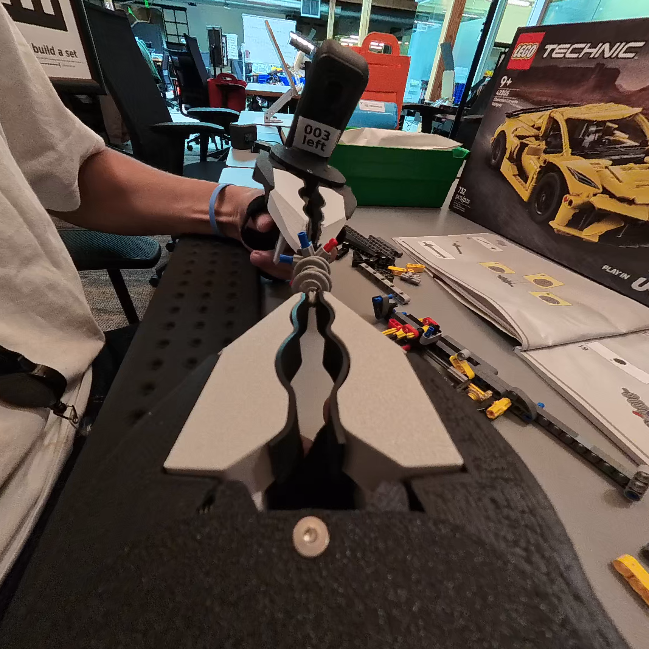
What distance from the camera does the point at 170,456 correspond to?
6.5 centimetres

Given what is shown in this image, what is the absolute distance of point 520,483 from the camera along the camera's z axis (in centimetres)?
6.2

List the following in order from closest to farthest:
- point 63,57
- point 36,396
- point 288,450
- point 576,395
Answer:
point 288,450
point 36,396
point 576,395
point 63,57

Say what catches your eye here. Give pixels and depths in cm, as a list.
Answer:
- open manual [523,290]: 36.8 cm

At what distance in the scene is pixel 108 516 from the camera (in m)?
0.054

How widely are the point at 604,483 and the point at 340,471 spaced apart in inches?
6.75

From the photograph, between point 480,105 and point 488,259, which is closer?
point 488,259

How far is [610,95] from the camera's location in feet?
1.246

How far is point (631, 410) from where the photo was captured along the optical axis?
244 mm

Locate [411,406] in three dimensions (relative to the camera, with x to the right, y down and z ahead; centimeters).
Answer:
(2.2, 2.1, 7.8)

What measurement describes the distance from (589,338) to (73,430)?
0.450 metres

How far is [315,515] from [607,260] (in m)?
0.524

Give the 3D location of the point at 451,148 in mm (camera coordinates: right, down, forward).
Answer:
(225, -314, 556)

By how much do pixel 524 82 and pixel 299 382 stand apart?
1.812 ft

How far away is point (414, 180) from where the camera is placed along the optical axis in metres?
0.564

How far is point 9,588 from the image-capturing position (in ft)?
0.482

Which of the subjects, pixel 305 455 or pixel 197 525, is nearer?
pixel 197 525

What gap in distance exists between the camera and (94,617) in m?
0.040
